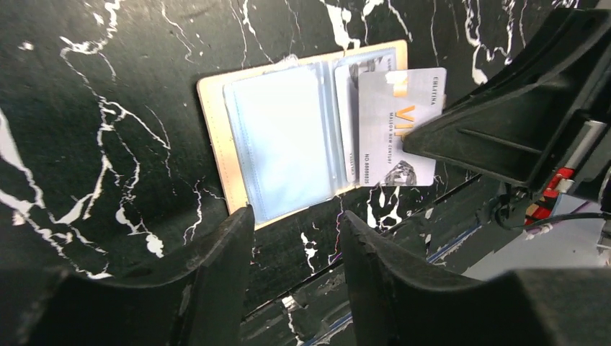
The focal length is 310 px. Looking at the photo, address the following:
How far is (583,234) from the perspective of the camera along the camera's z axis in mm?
555

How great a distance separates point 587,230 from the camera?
1.835 feet

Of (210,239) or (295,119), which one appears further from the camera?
(295,119)

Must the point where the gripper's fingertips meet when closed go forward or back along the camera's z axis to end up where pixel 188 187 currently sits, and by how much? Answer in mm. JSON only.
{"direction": "forward", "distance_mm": 41}

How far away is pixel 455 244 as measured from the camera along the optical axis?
0.355 meters

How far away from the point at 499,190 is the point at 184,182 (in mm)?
360

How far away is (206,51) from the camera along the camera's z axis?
0.568ft

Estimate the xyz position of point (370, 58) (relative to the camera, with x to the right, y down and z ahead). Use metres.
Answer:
(0.050, -0.084, 0.222)

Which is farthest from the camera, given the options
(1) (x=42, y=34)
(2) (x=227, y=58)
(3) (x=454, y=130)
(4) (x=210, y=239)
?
(3) (x=454, y=130)

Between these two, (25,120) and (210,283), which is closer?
(210,283)

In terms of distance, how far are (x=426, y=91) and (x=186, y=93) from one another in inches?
5.85

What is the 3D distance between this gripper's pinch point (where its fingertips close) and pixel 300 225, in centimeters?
9.4

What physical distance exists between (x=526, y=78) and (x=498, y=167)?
2.24 inches

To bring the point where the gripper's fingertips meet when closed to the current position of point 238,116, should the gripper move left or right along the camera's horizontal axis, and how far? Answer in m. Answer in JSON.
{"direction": "left", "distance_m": 0.034}

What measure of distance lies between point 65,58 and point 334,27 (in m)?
0.153

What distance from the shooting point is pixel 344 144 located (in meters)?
0.231

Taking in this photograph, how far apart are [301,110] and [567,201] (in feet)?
1.487

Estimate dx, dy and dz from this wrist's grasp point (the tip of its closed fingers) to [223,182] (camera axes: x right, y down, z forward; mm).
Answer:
(-45, -14, 46)

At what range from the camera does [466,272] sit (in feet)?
1.270

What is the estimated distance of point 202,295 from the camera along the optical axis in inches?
2.81

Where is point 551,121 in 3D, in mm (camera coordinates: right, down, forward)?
(148, -32, 181)

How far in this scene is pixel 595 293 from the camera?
0.105 feet

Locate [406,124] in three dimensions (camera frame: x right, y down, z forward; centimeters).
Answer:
(7.3, -3.5, 21.2)

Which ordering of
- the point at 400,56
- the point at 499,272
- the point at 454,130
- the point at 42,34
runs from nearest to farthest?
the point at 42,34, the point at 454,130, the point at 400,56, the point at 499,272

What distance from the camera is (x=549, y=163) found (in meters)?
0.183

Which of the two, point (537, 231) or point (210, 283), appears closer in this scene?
point (210, 283)

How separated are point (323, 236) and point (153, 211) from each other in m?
0.130
